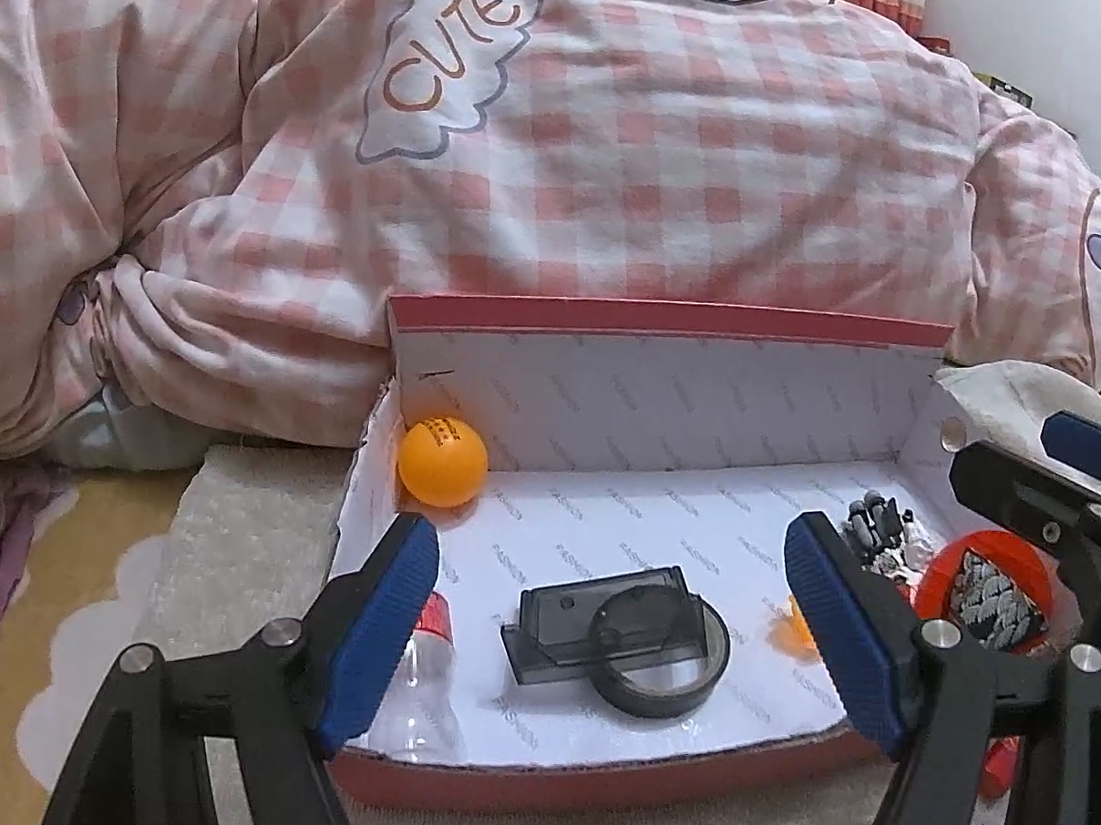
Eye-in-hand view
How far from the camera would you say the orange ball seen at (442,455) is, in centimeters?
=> about 22.0 centimeters
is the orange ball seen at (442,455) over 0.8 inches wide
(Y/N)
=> Y
